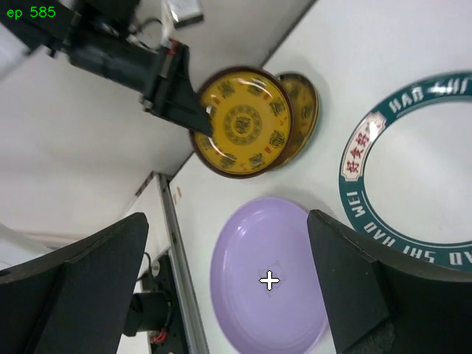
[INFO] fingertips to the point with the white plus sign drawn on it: 25.5 centimeters
